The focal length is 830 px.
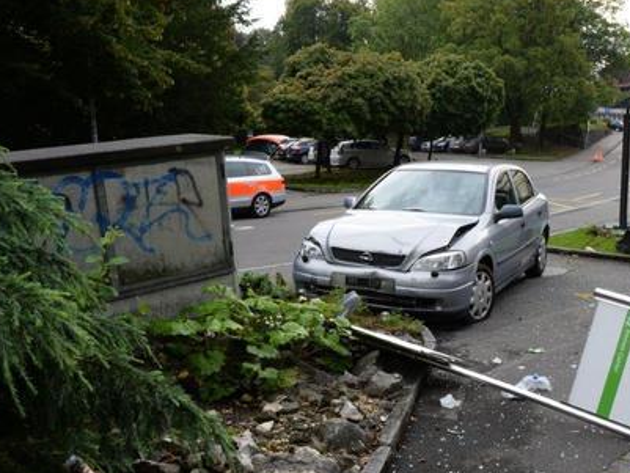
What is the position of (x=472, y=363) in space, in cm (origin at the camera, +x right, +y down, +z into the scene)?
(143, 116, 746)

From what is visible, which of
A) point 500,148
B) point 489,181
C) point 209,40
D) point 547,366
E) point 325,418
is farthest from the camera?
point 500,148

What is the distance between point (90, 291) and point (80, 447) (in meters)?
0.60

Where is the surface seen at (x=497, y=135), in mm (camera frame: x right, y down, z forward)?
(14362, -7931, 65110)

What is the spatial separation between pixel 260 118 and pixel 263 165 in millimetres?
10150

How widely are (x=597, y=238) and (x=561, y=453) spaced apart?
11240 mm

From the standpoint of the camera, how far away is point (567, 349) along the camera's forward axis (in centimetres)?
798

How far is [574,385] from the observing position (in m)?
5.87

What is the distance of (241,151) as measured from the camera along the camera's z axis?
1772 inches

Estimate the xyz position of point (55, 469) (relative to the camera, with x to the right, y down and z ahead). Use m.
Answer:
(-0.82, 0.74, 2.69)

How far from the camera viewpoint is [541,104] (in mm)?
60250

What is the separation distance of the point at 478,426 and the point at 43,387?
13.1 feet

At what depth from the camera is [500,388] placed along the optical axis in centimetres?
631

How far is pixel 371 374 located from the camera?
6404 mm

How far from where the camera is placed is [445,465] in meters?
5.24

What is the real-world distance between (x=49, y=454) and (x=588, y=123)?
72.6m

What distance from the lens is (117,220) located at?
6.49 meters

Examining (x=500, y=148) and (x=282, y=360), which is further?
(x=500, y=148)

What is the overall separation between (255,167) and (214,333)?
59.3 ft

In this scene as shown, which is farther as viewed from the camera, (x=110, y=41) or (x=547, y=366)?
(x=110, y=41)

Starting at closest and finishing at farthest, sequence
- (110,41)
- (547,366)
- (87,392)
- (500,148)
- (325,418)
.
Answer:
(87,392) < (325,418) < (547,366) < (110,41) < (500,148)

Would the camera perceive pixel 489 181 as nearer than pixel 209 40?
Yes

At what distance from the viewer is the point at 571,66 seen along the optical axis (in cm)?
5949
